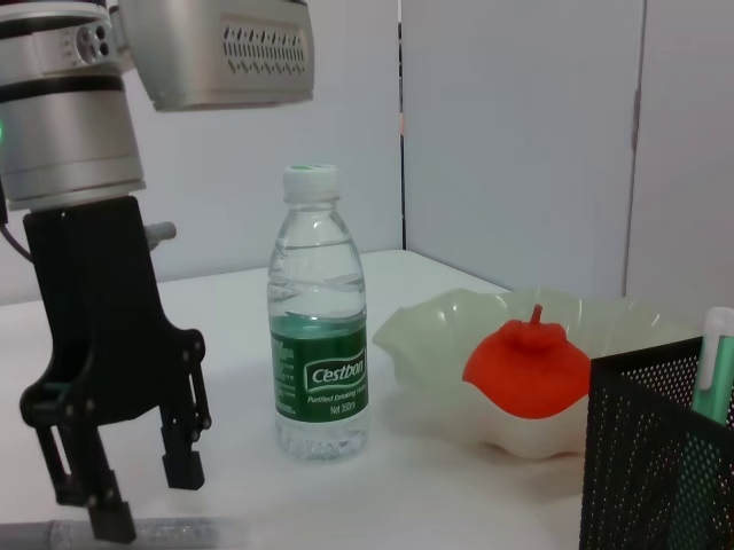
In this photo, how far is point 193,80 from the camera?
0.837ft

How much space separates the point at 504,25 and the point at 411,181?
0.26 meters

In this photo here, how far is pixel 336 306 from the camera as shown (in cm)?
40.1

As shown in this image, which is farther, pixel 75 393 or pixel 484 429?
pixel 484 429

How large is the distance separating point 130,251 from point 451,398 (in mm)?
201

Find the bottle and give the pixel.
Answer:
(318, 322)

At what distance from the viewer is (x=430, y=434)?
0.46 metres

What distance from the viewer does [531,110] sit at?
2.232 feet

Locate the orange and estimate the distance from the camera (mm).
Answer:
[526,364], 430 mm

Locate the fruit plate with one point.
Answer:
[442,332]

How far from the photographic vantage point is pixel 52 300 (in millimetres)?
285

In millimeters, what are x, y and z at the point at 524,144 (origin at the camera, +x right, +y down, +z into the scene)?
(150, -132, 698)

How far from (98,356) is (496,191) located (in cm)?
54.6

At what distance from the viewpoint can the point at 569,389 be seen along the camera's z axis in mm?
418

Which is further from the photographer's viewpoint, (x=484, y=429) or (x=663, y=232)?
(x=663, y=232)

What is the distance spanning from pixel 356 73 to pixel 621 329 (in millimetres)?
496

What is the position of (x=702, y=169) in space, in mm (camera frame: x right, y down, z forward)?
(243, -80, 519)

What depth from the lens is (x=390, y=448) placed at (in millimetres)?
441

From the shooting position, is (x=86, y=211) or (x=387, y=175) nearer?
(x=86, y=211)

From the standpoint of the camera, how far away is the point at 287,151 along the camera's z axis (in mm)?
855
